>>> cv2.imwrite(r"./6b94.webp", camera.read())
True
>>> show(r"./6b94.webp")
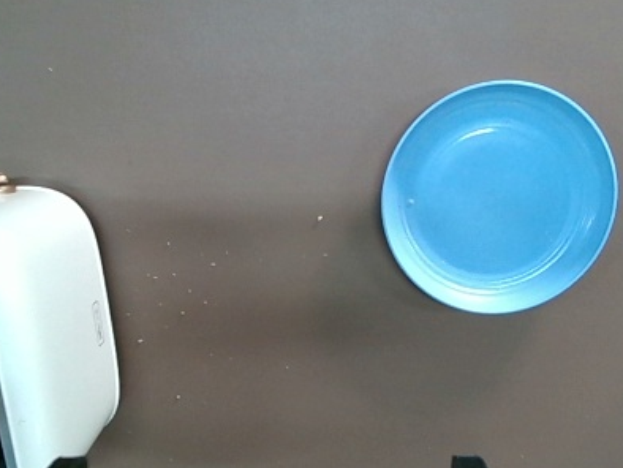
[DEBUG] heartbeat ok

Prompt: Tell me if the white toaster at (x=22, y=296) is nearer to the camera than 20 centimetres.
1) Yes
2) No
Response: 2

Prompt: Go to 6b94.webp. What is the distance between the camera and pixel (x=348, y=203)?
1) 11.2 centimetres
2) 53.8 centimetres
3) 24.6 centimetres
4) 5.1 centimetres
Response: 2

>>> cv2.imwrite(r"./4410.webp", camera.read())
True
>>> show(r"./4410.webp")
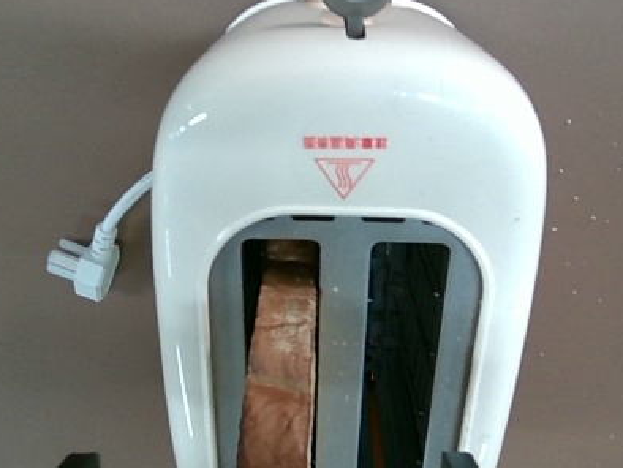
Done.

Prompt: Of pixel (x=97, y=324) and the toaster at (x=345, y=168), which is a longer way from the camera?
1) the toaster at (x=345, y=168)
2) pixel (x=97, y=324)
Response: 2

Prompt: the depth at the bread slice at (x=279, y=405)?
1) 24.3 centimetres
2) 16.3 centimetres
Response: 2

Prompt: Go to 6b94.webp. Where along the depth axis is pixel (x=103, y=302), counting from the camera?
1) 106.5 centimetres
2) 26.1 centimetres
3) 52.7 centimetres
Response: 3

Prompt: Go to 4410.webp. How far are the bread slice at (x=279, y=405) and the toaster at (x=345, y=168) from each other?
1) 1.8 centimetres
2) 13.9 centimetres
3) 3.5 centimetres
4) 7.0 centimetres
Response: 4

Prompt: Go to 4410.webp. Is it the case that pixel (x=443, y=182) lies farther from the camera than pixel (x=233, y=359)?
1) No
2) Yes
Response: 1

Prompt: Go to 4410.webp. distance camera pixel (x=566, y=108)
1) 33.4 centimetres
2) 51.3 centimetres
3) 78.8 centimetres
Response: 1

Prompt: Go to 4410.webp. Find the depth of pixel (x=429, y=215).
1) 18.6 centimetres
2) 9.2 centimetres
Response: 1

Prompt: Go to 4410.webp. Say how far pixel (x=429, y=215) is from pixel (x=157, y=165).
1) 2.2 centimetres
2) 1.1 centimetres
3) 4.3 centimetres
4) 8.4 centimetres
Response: 4

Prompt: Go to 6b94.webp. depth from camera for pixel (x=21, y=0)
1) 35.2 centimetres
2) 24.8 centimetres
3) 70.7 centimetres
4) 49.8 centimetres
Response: 4

